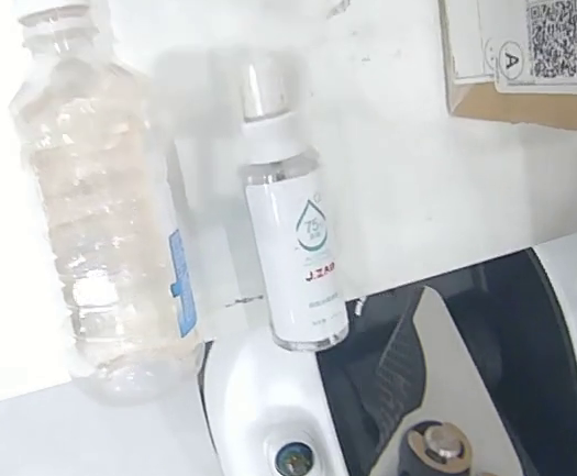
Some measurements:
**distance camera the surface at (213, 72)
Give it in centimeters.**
25.6

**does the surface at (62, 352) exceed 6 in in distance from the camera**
yes

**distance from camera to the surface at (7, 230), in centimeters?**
24.6

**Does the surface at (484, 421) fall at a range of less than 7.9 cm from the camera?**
no

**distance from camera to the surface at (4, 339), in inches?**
10.2

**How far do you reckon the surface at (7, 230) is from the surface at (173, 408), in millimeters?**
801

